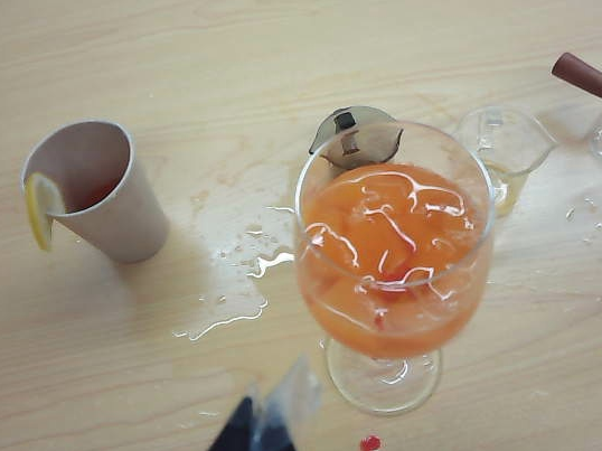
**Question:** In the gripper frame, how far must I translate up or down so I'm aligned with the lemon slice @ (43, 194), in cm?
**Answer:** In the gripper's frame, the vertical correction needed to align with the lemon slice @ (43, 194) is 5.7 cm down.

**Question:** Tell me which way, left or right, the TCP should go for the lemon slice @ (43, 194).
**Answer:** From the hand's current position, the lemon slice @ (43, 194) is to the left.

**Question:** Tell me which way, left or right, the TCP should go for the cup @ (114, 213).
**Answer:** From the hand's current position, the cup @ (114, 213) is to the left.

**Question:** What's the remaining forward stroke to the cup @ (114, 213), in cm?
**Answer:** Measured along the approach axis, the fingertips are short of the cup @ (114, 213) by 22.1 cm.

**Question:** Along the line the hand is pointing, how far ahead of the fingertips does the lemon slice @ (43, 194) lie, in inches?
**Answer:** Measured along the approach axis, the fingertips are short of the lemon slice @ (43, 194) by 8.1 in.

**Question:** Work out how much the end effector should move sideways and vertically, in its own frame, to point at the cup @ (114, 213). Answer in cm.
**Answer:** To center the cup @ (114, 213) on the tool axis, the gripper moves 11.7 cm left and 7.8 cm down.

